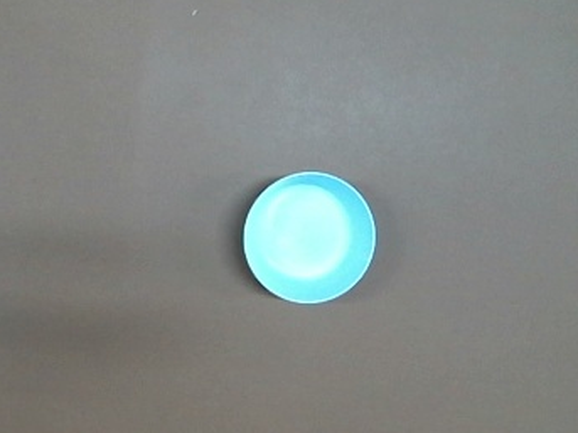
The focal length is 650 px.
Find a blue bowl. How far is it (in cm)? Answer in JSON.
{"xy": [309, 226], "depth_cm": 62.8}
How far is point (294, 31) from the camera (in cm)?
61.6
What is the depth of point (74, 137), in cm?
62.3
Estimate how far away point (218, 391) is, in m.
0.651
